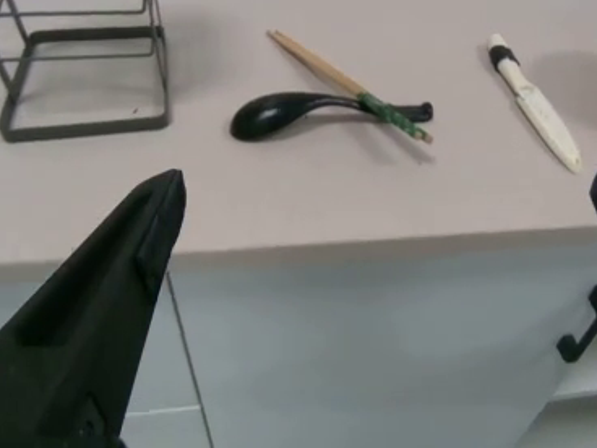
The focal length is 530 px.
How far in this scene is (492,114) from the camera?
1.448 ft

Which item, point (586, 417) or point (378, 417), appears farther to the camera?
point (586, 417)

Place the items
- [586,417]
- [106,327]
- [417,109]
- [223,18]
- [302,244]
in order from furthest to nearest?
[586,417] → [223,18] → [417,109] → [302,244] → [106,327]

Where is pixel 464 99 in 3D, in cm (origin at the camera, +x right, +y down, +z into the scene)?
(14.8, -11.0, 45.7)

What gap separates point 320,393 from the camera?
507 mm

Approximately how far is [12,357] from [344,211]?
0.283 m

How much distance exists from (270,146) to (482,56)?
261mm

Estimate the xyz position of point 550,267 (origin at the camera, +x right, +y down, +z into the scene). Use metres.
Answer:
(0.194, 0.033, 0.391)

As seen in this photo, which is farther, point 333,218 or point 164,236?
point 333,218

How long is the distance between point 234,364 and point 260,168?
17.0 cm

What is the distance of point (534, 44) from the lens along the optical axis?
53.9cm

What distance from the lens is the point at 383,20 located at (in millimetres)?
568

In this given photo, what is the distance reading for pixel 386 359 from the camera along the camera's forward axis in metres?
0.471

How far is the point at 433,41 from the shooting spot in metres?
0.537

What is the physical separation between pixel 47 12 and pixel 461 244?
0.466 m

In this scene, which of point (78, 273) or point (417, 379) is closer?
point (78, 273)

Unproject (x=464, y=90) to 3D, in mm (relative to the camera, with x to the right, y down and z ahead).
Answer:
(151, -122, 469)

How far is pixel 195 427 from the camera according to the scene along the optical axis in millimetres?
533

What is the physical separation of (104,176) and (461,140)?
266 millimetres

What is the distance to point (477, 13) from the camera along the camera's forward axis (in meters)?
0.592

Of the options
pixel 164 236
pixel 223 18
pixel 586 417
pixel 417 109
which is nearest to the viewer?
pixel 164 236

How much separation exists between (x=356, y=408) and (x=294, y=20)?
1.336ft

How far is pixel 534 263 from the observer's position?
38.5 centimetres
